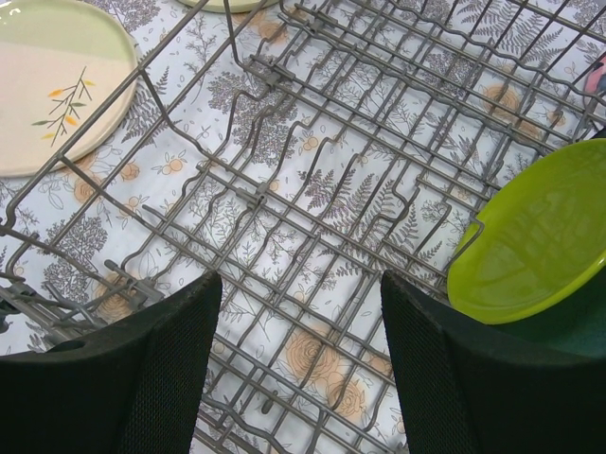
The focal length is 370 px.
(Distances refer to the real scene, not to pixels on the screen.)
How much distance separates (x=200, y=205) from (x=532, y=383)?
0.316 meters

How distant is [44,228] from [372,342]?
0.304 meters

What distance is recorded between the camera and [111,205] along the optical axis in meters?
0.338

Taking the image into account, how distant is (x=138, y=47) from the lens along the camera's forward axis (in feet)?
1.287

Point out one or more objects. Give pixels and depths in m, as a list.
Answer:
- lime green plate (530, 236): 0.272 m

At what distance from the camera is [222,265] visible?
31.9 centimetres

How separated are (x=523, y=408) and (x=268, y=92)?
36.9 centimetres

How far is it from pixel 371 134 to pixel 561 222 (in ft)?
0.569

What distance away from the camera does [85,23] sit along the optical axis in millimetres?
390

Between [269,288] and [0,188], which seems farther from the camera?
[0,188]

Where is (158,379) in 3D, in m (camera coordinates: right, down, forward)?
(-0.033, 0.034, 0.085)

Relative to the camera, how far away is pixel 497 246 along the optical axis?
29.7cm

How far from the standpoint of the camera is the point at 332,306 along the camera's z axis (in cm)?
31.0

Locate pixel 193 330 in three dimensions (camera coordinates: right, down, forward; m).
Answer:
(-0.033, 0.030, 0.111)

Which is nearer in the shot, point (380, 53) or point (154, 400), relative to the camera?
point (154, 400)

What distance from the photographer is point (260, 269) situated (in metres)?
0.320

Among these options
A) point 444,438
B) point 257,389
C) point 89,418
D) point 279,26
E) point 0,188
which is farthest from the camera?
point 279,26

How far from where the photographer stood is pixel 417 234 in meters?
0.333
